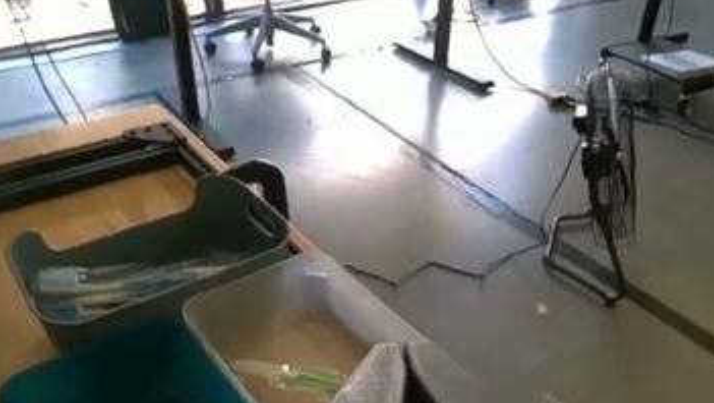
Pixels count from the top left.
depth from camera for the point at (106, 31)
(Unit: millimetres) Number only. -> 3763
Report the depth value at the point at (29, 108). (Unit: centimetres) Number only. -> 299.3
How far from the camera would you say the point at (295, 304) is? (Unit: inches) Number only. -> 21.2
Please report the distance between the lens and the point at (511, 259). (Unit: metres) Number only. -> 2.095
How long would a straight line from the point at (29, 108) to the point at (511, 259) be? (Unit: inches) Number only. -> 88.9
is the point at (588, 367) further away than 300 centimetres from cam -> no
